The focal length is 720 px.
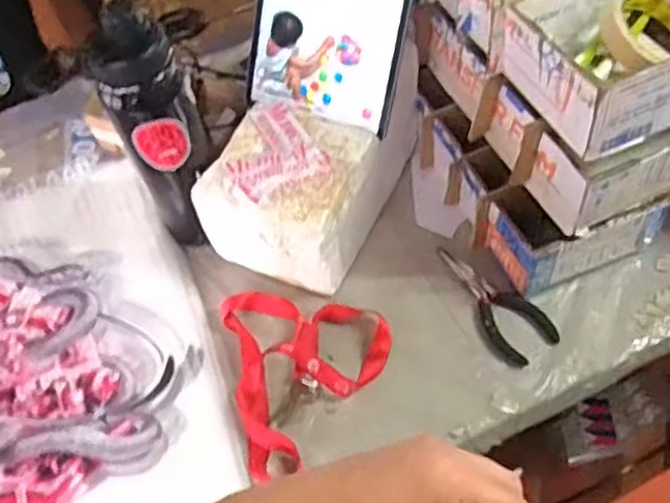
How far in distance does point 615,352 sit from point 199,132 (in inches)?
17.81

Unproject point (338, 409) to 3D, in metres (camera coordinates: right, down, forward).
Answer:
(0.003, 0.143, 0.650)

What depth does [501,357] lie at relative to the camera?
25.80 inches

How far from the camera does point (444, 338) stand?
67.2cm

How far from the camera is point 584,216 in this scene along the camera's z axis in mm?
618

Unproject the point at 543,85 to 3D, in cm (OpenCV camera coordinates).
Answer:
(17.3, -13.8, 58.7)

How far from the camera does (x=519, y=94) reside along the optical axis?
64.2 centimetres

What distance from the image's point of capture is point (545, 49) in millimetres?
560

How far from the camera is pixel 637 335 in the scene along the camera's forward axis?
660mm

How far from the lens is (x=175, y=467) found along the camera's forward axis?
0.639m

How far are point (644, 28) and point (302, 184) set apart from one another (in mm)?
339

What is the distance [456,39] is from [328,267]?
260 millimetres

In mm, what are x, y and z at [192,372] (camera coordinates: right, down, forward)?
(-136, 115, 695)

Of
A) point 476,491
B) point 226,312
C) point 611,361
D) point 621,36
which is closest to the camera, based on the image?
point 476,491

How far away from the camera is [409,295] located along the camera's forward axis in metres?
0.713

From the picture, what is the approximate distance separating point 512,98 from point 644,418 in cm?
92.8

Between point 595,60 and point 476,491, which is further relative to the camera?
point 595,60

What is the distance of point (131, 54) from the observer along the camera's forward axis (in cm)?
60.4

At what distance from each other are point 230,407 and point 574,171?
1.222 feet

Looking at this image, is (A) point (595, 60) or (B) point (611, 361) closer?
(A) point (595, 60)

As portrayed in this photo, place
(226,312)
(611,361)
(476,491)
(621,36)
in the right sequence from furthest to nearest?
(226,312)
(611,361)
(621,36)
(476,491)

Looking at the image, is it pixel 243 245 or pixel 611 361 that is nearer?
pixel 611 361

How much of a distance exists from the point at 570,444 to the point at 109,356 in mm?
917
